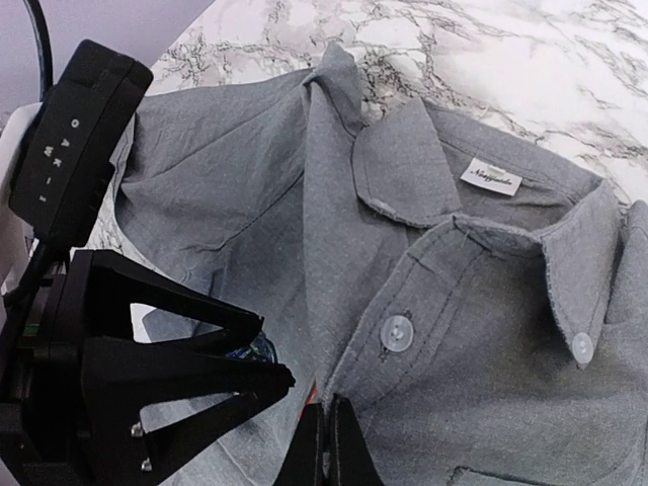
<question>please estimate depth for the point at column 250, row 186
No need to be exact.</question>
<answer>Depth: 25 centimetres.</answer>
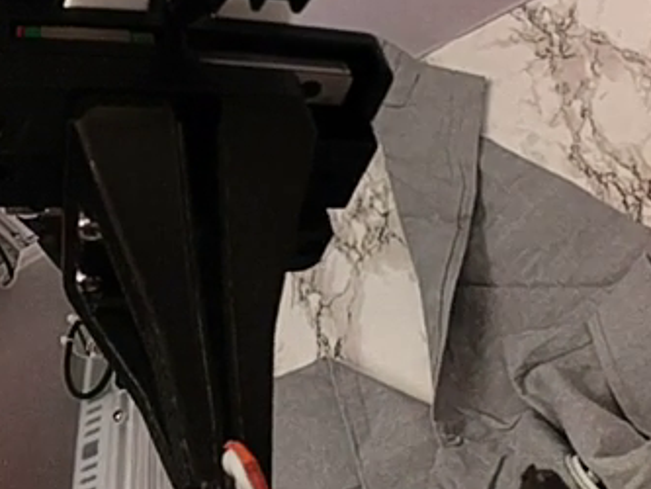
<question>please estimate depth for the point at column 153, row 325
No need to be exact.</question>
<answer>Depth: 12 centimetres.</answer>
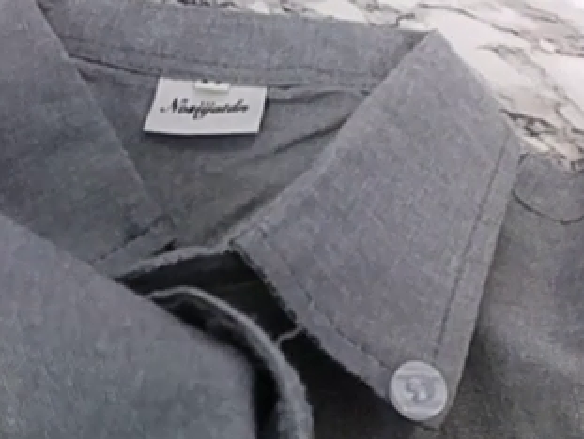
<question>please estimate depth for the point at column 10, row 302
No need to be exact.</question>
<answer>Depth: 7 centimetres.</answer>
